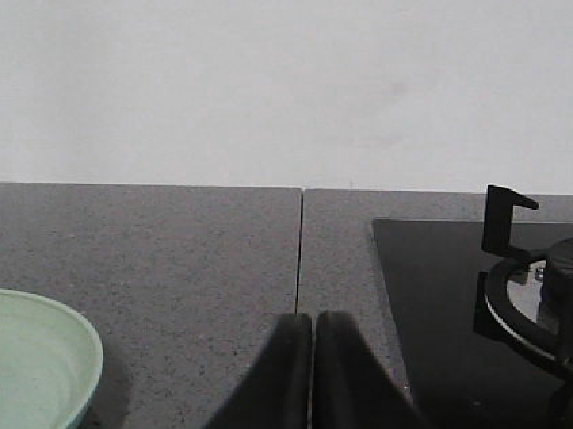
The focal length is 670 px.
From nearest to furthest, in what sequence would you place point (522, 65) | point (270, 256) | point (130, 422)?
point (130, 422) → point (270, 256) → point (522, 65)

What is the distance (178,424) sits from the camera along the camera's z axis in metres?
0.309

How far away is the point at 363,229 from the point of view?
1.732 feet

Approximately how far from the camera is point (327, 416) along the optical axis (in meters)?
0.092

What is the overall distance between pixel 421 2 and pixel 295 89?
0.137 metres

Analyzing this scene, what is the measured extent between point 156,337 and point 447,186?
0.359 meters

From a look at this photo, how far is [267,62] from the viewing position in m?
0.617

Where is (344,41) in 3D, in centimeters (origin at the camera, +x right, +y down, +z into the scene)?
(5.3, -15.7, 60.5)

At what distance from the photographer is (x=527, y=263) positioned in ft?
1.423

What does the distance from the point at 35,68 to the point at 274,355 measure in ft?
1.968

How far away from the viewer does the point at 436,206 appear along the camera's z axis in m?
0.570

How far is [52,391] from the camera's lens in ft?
1.026

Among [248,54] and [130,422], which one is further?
[248,54]

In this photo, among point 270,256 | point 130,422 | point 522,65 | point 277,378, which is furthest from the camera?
point 522,65

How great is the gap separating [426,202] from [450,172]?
0.072 meters

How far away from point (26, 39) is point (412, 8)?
1.147ft

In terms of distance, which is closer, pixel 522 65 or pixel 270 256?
pixel 270 256

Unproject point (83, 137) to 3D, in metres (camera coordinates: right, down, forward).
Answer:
(-0.194, -0.074, 0.654)

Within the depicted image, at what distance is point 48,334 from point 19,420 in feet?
0.198

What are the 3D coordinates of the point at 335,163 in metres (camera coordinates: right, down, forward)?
(0.047, -0.049, 0.640)

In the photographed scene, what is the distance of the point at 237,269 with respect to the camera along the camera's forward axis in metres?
0.469

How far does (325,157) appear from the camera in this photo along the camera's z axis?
0.639m

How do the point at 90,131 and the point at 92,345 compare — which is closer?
the point at 92,345
